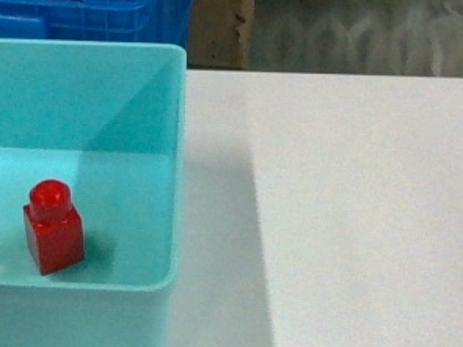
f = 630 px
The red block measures 1.3 in across.
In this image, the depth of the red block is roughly 15.5 in.
